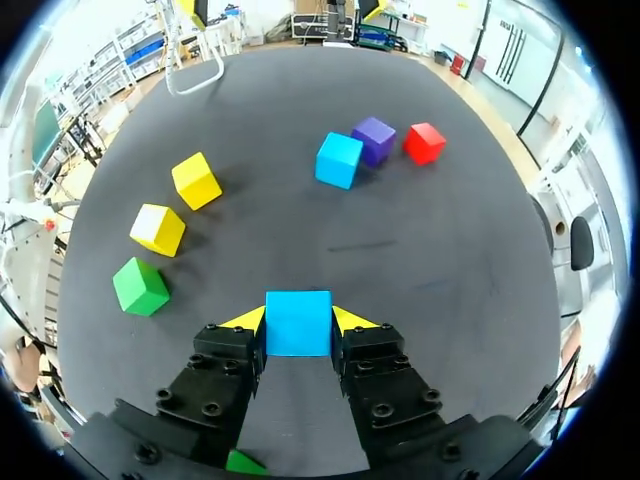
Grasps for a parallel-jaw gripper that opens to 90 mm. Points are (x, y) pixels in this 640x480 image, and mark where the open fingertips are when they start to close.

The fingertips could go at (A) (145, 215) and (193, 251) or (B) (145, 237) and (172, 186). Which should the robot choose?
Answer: A

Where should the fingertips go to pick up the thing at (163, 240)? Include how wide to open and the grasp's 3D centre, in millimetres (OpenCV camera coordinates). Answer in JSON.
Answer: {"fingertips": [[141, 259], [168, 204]], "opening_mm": 53, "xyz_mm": [-128, -1, 146]}

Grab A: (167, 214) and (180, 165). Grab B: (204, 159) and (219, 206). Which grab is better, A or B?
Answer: B

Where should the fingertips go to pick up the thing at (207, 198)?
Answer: [[175, 202], [226, 171]]

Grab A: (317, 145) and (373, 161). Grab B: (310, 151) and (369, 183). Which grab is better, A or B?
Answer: B

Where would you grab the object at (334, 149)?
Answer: [[309, 157], [367, 177]]

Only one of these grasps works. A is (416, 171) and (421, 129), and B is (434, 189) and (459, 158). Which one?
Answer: A

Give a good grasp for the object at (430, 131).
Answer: [[406, 161], [445, 150]]

